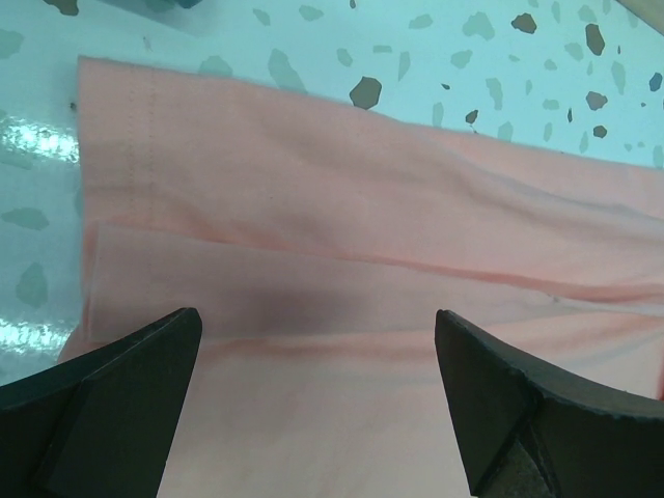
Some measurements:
- The surface at [54, 423] or the surface at [352, 471], which one's closer? Format: JSON
- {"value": "surface at [54, 423]"}
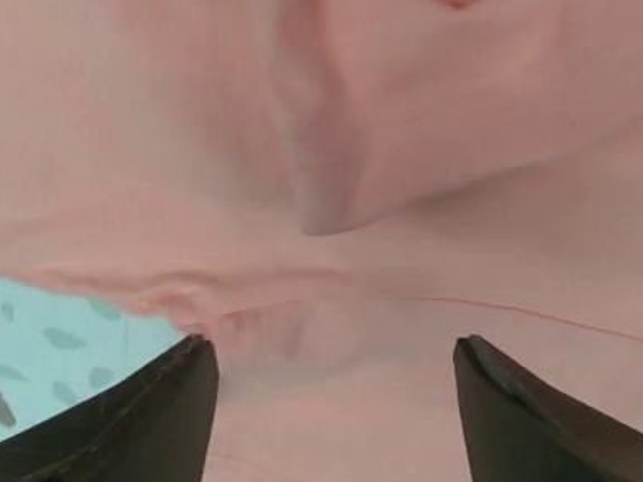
- The surface at [490, 212] or the surface at [184, 276], which one's closer? Format: JSON
- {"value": "surface at [490, 212]"}
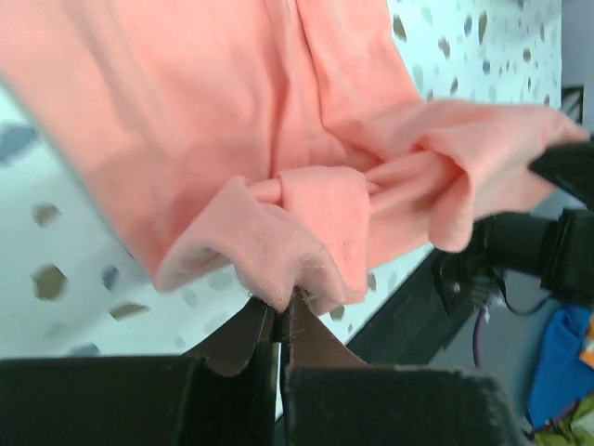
- The surface at [526, 386] or the surface at [77, 198], which one's closer? Format: JSON
- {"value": "surface at [77, 198]"}
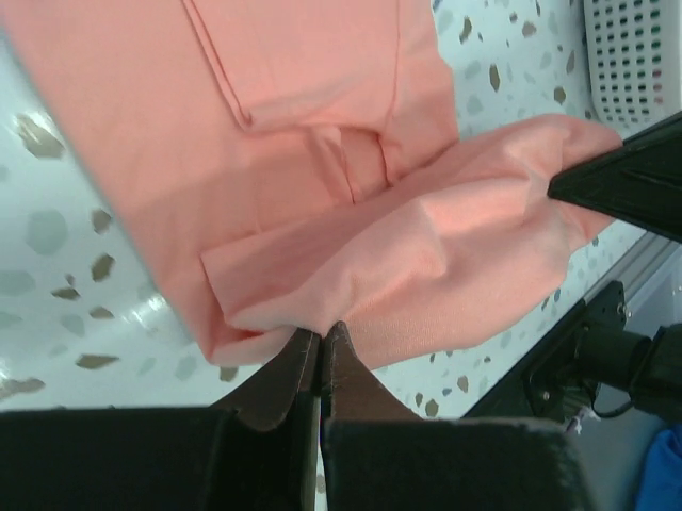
- The surface at [399, 198] or the surface at [13, 152], which one's closer? Format: JSON
- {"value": "surface at [13, 152]"}
